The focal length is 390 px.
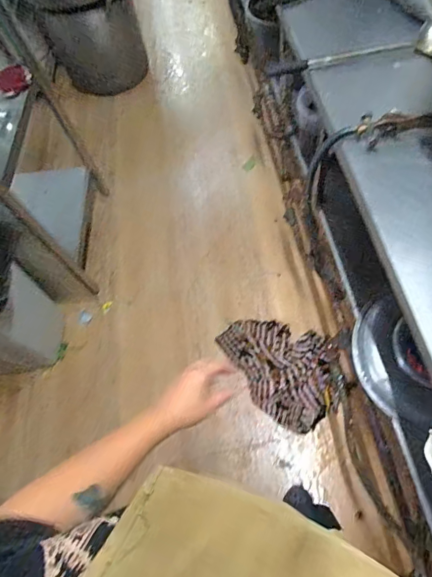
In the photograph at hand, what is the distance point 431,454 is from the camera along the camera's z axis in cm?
49.2

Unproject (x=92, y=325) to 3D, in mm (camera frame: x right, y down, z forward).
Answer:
(-470, 138, 1618)

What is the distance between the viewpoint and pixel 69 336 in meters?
1.606

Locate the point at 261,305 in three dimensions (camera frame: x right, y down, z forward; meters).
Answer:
(0.186, 0.060, 1.543)

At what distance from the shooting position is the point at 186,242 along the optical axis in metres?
1.778

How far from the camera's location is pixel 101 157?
2000 mm

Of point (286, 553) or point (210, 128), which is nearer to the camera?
point (286, 553)

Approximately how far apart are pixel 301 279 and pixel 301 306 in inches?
4.64

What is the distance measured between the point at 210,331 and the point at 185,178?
2.769 feet

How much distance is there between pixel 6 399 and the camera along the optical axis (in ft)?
5.119

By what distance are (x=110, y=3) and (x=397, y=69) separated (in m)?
1.720

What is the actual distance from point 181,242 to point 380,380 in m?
1.078

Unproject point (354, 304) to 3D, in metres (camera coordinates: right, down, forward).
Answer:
(0.411, 0.045, 1.125)

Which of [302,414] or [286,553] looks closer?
[286,553]

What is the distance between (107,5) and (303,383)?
2074mm

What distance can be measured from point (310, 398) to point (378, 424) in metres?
0.359

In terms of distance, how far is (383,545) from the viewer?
3.876 feet

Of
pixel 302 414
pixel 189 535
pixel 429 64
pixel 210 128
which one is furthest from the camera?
pixel 210 128

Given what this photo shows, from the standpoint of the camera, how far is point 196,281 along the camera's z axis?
1667 mm

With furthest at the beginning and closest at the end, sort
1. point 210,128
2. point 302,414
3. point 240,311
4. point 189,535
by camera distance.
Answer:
1. point 210,128
2. point 240,311
3. point 302,414
4. point 189,535

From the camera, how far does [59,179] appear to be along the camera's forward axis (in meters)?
1.786

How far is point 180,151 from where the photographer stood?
6.846 ft

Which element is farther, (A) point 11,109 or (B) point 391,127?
(A) point 11,109
